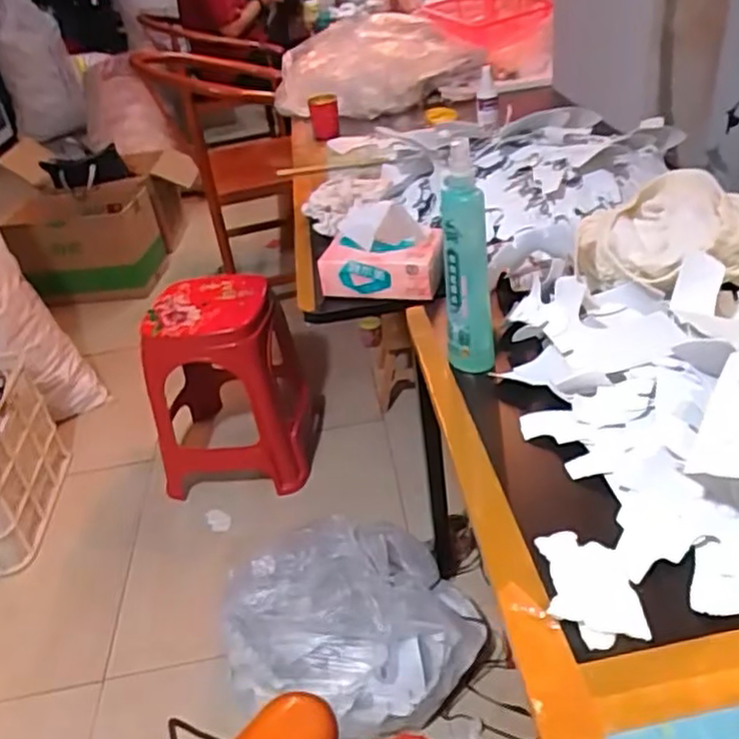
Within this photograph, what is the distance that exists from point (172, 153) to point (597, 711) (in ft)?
7.877

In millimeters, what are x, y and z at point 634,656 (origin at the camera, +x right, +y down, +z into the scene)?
(157, 170, 406)

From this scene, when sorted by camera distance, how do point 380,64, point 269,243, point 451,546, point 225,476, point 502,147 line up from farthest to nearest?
point 269,243
point 225,476
point 451,546
point 380,64
point 502,147

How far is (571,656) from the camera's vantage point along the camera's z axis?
412mm

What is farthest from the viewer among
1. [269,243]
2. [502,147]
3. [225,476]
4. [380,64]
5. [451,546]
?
[269,243]

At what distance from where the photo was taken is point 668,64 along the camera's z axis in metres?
0.972

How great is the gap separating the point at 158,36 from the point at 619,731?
8.642 feet

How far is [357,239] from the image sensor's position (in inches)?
31.02

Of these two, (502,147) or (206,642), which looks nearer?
(502,147)

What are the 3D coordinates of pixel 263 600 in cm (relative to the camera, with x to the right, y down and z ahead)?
(-17.8, 39.1, 118.0)

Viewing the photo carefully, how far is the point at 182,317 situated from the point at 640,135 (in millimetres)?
955

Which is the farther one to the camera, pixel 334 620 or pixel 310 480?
pixel 310 480

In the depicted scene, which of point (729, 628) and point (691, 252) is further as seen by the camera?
point (691, 252)

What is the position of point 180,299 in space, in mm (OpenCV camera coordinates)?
(-408, -152, 1484)

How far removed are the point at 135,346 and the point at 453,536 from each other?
1.239m

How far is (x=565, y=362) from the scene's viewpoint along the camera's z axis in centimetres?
59.2

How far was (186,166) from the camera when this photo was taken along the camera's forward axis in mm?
2379

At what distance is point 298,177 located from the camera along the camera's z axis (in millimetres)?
1147

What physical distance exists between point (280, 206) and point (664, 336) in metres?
1.907

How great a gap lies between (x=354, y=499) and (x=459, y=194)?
1200 mm

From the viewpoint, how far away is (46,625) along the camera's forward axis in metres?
1.371

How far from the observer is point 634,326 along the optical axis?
0.579 metres

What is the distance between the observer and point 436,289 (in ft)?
2.595
